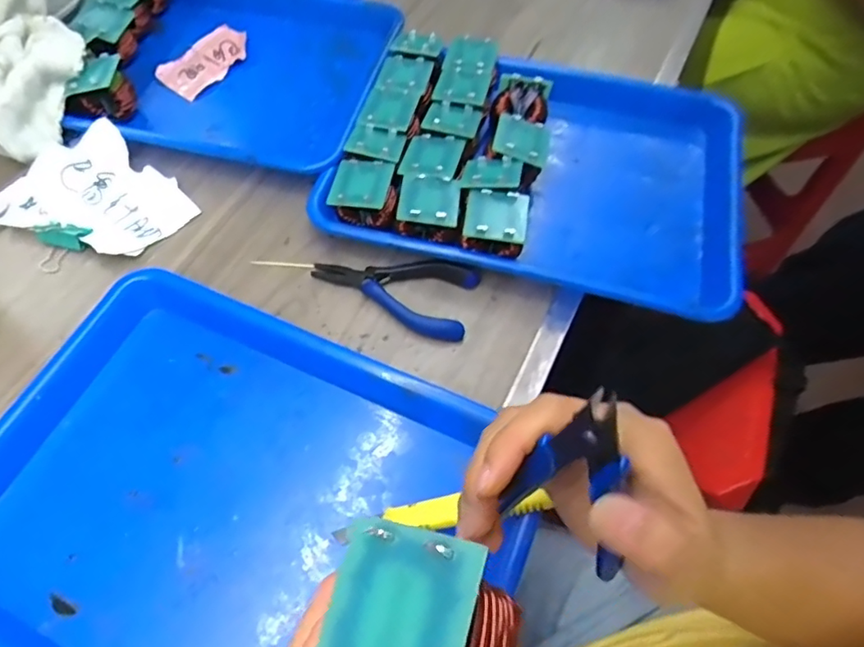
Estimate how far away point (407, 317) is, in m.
0.413
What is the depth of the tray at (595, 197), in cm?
46.3
